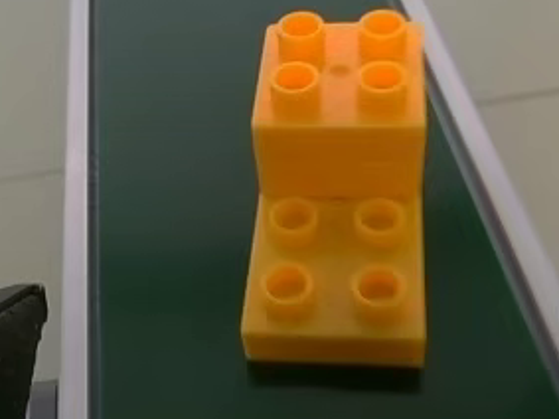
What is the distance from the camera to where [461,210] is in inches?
6.10

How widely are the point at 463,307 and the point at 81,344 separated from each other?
6.8cm

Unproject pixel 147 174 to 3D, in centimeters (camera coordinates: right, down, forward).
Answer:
(-2.9, -0.7, 16.8)

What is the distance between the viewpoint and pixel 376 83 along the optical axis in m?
0.136

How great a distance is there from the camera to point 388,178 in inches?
5.38

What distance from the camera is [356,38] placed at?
140 millimetres

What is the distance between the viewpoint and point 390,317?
124 millimetres

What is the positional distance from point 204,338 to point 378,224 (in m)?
0.037

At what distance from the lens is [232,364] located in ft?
0.437

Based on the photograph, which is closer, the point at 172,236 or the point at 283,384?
the point at 283,384

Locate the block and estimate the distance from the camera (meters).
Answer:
[336,182], 0.139 meters

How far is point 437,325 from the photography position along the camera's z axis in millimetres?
136

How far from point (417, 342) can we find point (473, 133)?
0.062 metres

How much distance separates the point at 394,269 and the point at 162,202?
5.5cm

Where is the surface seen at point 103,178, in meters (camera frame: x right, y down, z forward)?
(-0.038, -0.007, 0.168)

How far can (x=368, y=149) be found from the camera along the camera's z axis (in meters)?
0.133
